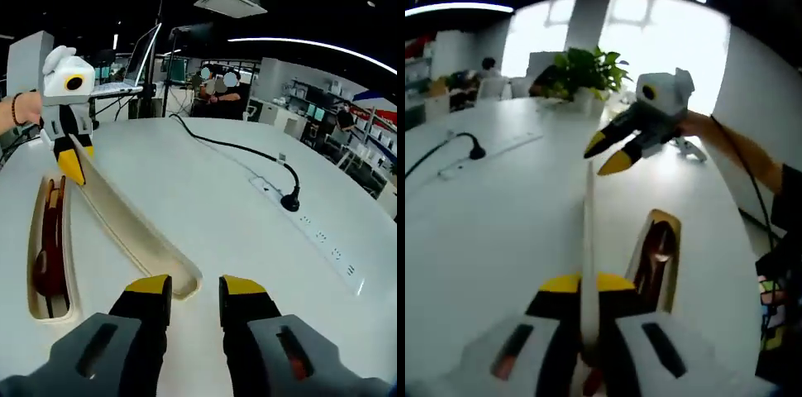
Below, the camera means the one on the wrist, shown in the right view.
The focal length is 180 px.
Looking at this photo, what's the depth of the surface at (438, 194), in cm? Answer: 17.4cm.
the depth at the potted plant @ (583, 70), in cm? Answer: 64.5cm.
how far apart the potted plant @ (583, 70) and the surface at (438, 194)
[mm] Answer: 776mm.
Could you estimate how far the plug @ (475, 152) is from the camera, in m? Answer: 0.260m.
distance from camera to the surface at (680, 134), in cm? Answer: 25.5cm.
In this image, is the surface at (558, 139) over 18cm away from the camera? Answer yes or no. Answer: Yes.
